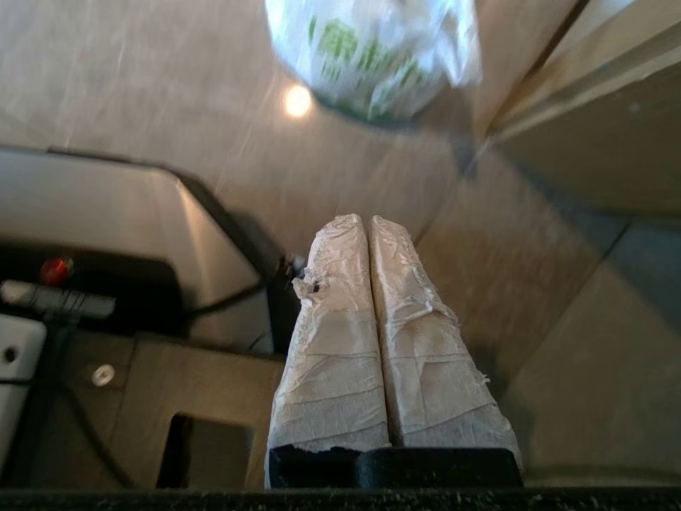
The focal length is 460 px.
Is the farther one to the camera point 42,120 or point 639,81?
point 42,120

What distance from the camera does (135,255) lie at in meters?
0.479

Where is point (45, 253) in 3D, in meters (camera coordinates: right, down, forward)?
(-0.321, -0.002, 0.484)

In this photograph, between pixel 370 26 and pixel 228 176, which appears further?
pixel 228 176

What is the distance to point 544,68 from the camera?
1.822ft

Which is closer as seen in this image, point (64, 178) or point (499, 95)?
point (64, 178)

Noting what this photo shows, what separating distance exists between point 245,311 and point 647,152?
0.414m

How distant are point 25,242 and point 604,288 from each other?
31.11 inches

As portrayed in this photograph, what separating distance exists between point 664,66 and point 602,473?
69.5 centimetres

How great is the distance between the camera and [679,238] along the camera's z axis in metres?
0.703

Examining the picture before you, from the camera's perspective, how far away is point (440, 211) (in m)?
0.715

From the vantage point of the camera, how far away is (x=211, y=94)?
2.326 ft

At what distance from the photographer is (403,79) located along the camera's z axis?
55.8 cm

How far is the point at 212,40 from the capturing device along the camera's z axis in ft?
2.293

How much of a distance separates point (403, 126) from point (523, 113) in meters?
0.199

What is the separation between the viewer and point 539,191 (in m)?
0.704

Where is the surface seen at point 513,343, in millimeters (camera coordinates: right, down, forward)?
(276, 141, 737)

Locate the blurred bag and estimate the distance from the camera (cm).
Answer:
[373,49], 52.8 cm
